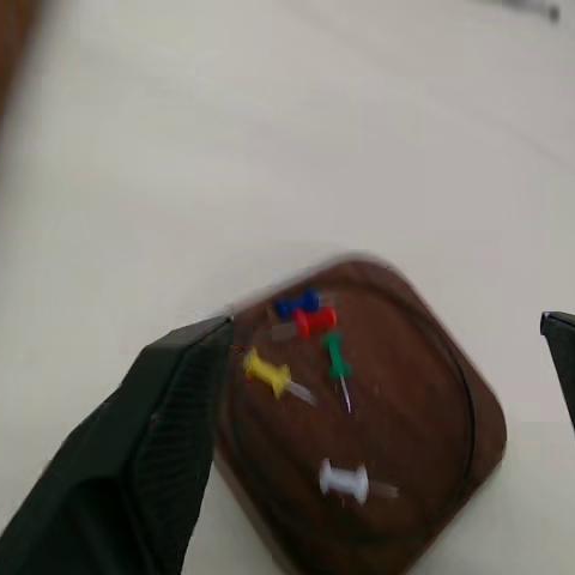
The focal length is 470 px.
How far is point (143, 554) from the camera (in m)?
0.062
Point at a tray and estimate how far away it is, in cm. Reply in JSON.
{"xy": [445, 419], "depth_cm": 17.1}
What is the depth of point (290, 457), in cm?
14.6
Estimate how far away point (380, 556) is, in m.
0.144
